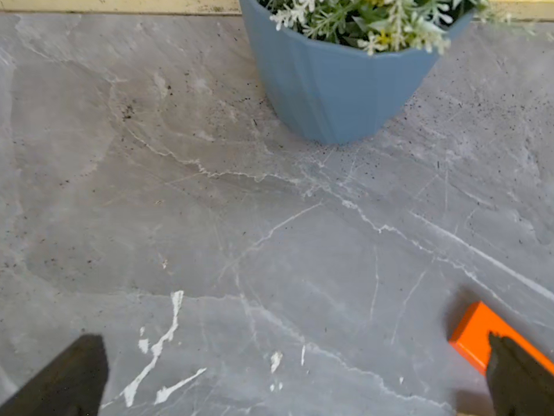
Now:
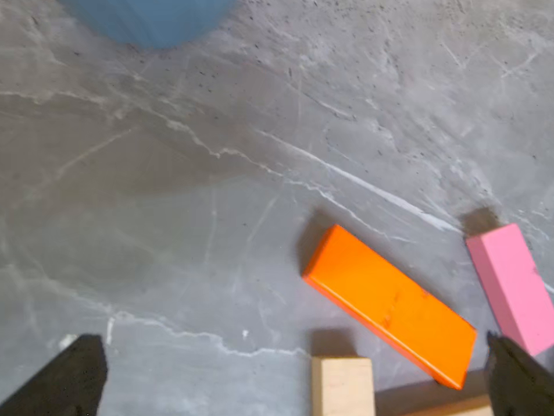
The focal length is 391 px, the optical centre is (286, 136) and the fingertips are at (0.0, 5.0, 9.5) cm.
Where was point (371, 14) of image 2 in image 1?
[512, 114]
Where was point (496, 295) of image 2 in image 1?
out of view
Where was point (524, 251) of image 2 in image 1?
out of view
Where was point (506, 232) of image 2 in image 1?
out of view
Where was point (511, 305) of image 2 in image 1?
out of view
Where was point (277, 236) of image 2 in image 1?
[427, 303]
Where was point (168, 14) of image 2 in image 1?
[353, 125]
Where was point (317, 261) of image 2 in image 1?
[463, 331]
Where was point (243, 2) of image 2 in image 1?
[401, 108]
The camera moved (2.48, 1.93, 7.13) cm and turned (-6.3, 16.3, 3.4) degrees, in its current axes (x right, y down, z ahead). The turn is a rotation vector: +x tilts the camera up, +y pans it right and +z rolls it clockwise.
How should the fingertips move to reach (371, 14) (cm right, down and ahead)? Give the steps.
In image 1: (512, 114)
Lens distortion: small, but non-square pixels can throw off triangulation
Depth ≈ 27.4 cm
Right of the camera ≈ 5.9 cm
Down from the camera ≈ -8.0 cm
From the fingertips = (right, down, depth) − fingertips = (5.9, -8.0, 27.4) − (0.0, 5.0, 9.5) = (5.9, -13.0, 17.9) cm
Between the fingers? no
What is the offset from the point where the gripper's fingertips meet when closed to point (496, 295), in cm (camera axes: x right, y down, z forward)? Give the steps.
In image 1: out of view, so can't triangulate
Depth ≈ 21.8 cm
Right of the camera ≈ 11.7 cm
Down from the camera ≈ 8.3 cm
From the fingertips = (right, down, depth) − fingertips = (11.7, 8.3, 21.8) − (0.0, 5.0, 9.5) = (11.7, 3.3, 12.3) cm
Between the fingers? no
